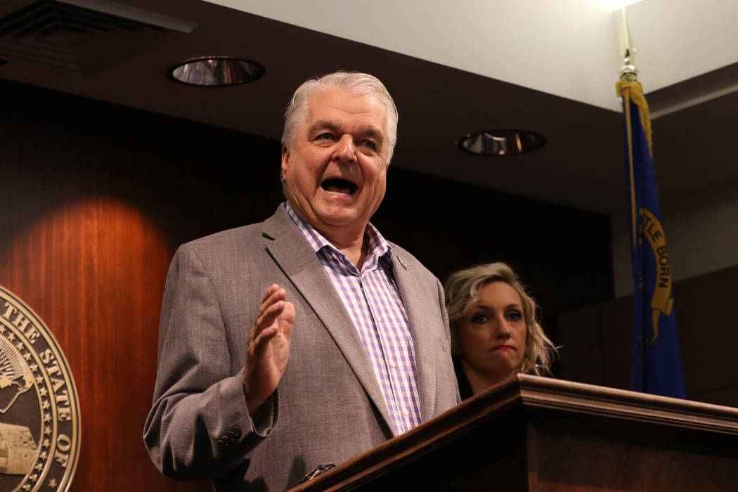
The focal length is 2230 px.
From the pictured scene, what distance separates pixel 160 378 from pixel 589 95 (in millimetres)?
6312

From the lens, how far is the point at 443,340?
4.62 meters

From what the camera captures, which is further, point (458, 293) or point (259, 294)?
point (458, 293)

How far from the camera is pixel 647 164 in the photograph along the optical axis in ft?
33.0

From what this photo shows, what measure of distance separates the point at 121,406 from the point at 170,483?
0.40 metres

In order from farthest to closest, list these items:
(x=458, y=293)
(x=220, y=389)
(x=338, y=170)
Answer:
1. (x=458, y=293)
2. (x=338, y=170)
3. (x=220, y=389)

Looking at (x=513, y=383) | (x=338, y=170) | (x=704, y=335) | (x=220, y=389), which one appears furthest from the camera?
(x=704, y=335)

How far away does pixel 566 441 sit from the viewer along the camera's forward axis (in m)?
2.78

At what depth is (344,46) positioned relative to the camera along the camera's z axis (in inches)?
343

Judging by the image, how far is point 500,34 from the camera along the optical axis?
9513 mm

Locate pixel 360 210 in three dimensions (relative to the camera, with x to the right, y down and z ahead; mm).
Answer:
(-18, -73, 4569)

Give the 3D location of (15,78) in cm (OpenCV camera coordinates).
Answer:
(-143, -68, 902)

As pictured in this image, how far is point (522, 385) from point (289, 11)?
18.7 feet

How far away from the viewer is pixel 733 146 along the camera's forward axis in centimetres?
1144

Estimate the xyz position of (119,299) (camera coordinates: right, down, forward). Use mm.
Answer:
(-1040, 221, 9307)

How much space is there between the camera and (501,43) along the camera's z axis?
31.3 feet

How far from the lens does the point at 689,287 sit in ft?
37.5

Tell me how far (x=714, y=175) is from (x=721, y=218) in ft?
0.94

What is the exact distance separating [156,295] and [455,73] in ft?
5.23

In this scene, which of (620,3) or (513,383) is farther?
(620,3)

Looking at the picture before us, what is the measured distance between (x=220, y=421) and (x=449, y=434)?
2.58 feet

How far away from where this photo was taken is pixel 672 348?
988 cm

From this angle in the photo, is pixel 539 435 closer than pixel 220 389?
Yes
